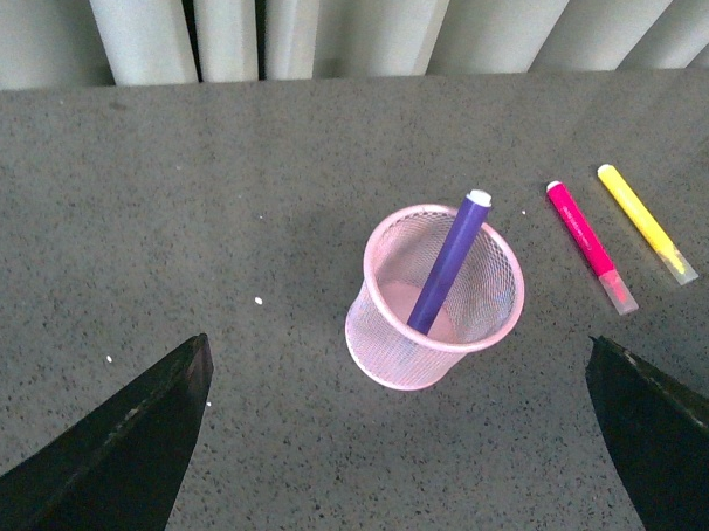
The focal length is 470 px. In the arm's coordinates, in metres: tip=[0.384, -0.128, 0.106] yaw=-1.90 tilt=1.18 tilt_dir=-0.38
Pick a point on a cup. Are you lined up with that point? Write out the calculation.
Cup: pixel (406, 360)
Going straight down, the gripper lands at: (317, 513)
Error right in the image ~ 0.041 m
Error up in the image ~ 0.068 m
Image right, in the arm's axes = (cos(yaw), sin(yaw)) = (cos(-1.90), sin(-1.90)) = (-0.323, -0.946)
Image up, in the arm's axes = (-sin(yaw), cos(yaw)) = (0.946, -0.323)
Move = error right * image right + error up * image up = 0.041 * (-0.323, -0.946) + 0.068 * (0.946, -0.323) = (0.051, -0.061) m
Goal = tip + move = (0.384, -0.128) + (0.051, -0.061) = (0.435, -0.189) m
Length of the move = sqrt(0.051**2 + (-0.061)**2) = 0.080 m
Lined up (within 0.02 m)? 0.080 >= 0.02, so no
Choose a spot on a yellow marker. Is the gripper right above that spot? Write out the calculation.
Yellow marker: pixel (661, 243)
Going straight down, the gripper lands at: (317, 513)
Error right in the image ~ 0.300 m
Error up in the image ~ 0.223 m
Image right, in the arm's axes = (cos(yaw), sin(yaw)) = (cos(-1.90), sin(-1.90)) = (-0.323, -0.946)
Image up, in the arm's axes = (-sin(yaw), cos(yaw)) = (0.946, -0.323)
Move = error right * image right + error up * image up = 0.300 * (-0.323, -0.946) + 0.223 * (0.946, -0.323) = (0.114, -0.356) m
Goal = tip + move = (0.384, -0.128) + (0.114, -0.356) = (0.498, -0.484) m
Length of the move = sqrt(0.114**2 + (-0.356)**2) = 0.374 m
Lined up (within 0.02 m)? 0.374 >= 0.02, so no
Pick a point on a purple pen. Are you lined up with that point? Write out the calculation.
Purple pen: pixel (476, 204)
Going straight down, the gripper lands at: (317, 513)
Error right in the image ~ 0.069 m
Error up in the image ~ 0.132 m
Image right, in the arm's axes = (cos(yaw), sin(yaw)) = (cos(-1.90), sin(-1.90)) = (-0.323, -0.946)
Image up, in the arm's axes = (-sin(yaw), cos(yaw)) = (0.946, -0.323)
Move = error right * image right + error up * image up = 0.069 * (-0.323, -0.946) + 0.132 * (0.946, -0.323) = (0.103, -0.108) m
Goal = tip + move = (0.384, -0.128) + (0.103, -0.108) = (0.487, -0.236) m
Length of the move = sqrt(0.103**2 + (-0.108)**2) = 0.149 m
Lined up (within 0.02 m)? 0.149 >= 0.02, so no
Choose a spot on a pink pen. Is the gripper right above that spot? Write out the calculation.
Pink pen: pixel (565, 204)
Going straight down, the gripper lands at: (317, 513)
Error right in the image ~ 0.210 m
Error up in the image ~ 0.251 m
Image right, in the arm's axes = (cos(yaw), sin(yaw)) = (cos(-1.90), sin(-1.90)) = (-0.323, -0.946)
Image up, in the arm's axes = (-sin(yaw), cos(yaw)) = (0.946, -0.323)
Move = error right * image right + error up * image up = 0.210 * (-0.323, -0.946) + 0.251 * (0.946, -0.323) = (0.170, -0.280) m
Goal = tip + move = (0.384, -0.128) + (0.170, -0.280) = (0.554, -0.408) m
Length of the move = sqrt(0.170**2 + (-0.280)**2) = 0.328 m
Lined up (within 0.02 m)? 0.328 >= 0.02, so no
